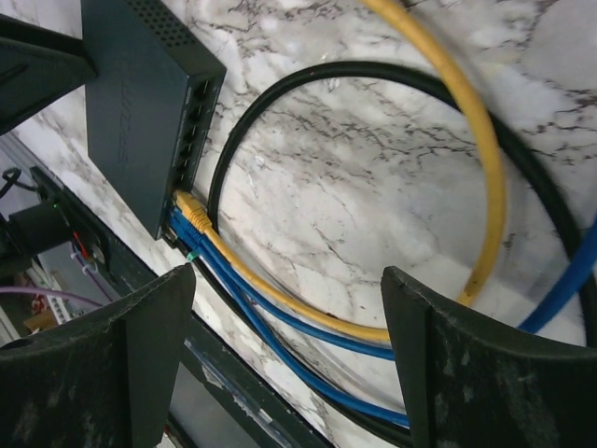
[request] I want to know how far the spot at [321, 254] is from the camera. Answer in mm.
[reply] 210 millimeters from the camera.
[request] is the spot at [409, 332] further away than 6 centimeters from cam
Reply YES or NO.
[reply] YES
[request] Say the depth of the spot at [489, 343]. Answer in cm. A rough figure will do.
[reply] Close to 7 centimeters.
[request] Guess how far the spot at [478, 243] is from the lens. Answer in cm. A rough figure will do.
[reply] Looks like 15 centimeters.
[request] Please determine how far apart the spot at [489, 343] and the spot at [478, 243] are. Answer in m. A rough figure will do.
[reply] approx 0.09 meters
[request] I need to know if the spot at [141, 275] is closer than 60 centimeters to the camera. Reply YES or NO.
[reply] YES
